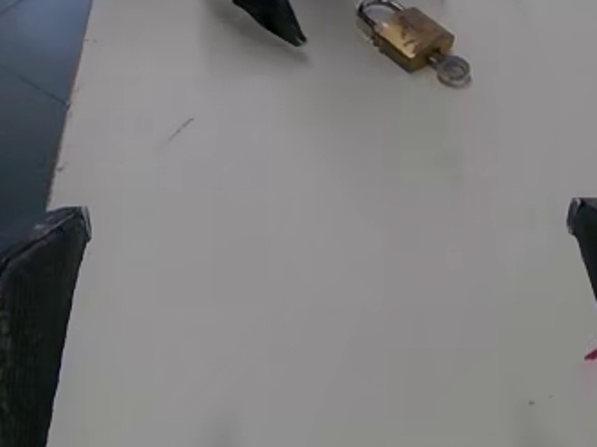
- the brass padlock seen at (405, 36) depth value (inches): 10
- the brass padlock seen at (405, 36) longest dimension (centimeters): 5
